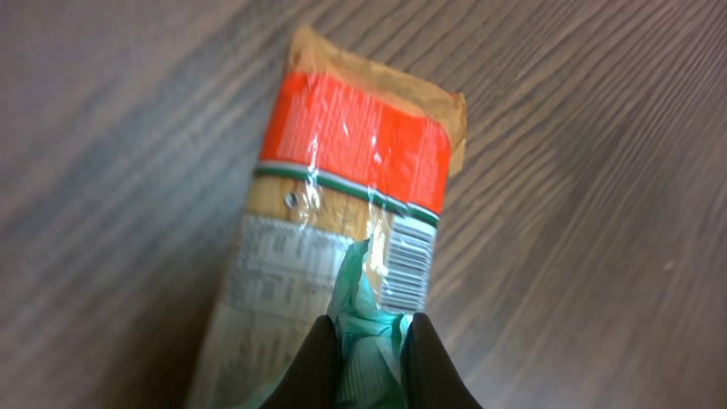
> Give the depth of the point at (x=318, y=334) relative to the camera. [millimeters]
80
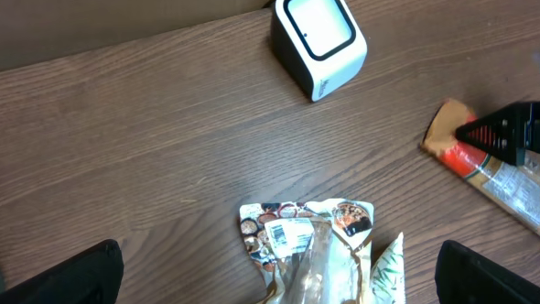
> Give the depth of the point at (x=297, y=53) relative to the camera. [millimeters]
347
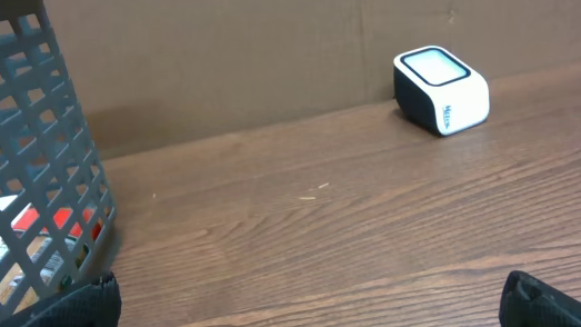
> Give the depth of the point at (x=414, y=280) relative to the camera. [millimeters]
294
